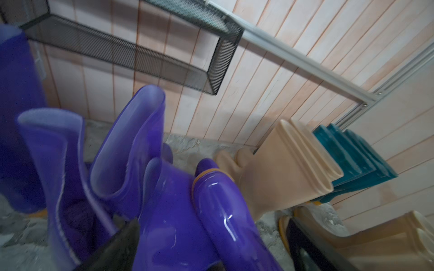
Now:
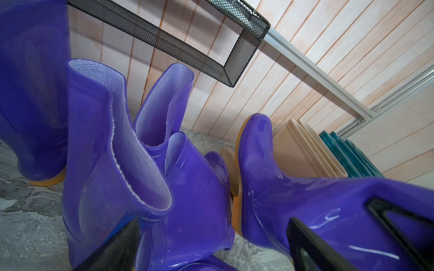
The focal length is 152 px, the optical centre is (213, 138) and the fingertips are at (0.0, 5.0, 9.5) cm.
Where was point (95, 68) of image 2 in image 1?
[51, 114]
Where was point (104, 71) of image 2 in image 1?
[62, 115]
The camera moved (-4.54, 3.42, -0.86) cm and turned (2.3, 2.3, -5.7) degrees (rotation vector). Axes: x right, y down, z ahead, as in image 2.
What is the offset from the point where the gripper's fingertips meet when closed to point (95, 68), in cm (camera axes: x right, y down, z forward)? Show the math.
Same point in image 1: (51, 114)
Lens distortion: small
Without the rotation = (51, 114) rotated by (-2.3, -2.3, 5.7) degrees = (42, 102)
Shift in x = 42 − 95 = -53 px
Pixels from centre = 42 − 213 = -171 px
Depth = (focal length × move right − pixels from centre × move ahead) ÷ shift = (152 × (-4.54) − (-171) × (-0.86)) ÷ (-53) = (-690.08 − 147.06) ÷ (-53) = -837.14 ÷ (-53) = 15.8 cm
Right of the camera ≈ -12.3 cm
Down from the camera ≈ -6.9 cm
From the fingertips = (right, down, depth) − fingertips = (-12.3, -6.9, 15.8) − (0.0, 5.0, 9.5) = (-12.3, -11.9, 6.3) cm
Between the fingers? no
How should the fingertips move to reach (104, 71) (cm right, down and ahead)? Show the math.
Same point in image 1: (62, 115)
Lens distortion: small
Without the rotation = (62, 115) rotated by (-2.3, -2.3, 5.7) degrees = (53, 105)
Shift in x = 53 − 104 = -51 px
Pixels from centre = 53 − 213 = -160 px
Depth = (focal length × move right − pixels from centre × move ahead) ÷ shift = (152 × (-4.54) − (-160) × (-0.86)) ÷ (-51) = (-690.08 − 137.6) ÷ (-51) = -827.68 ÷ (-51) = 16.2 cm
Right of the camera ≈ -11.6 cm
Down from the camera ≈ -6.7 cm
From the fingertips = (right, down, depth) − fingertips = (-11.6, -6.7, 16.2) − (0.0, 5.0, 9.5) = (-11.6, -11.7, 6.7) cm
Between the fingers? no
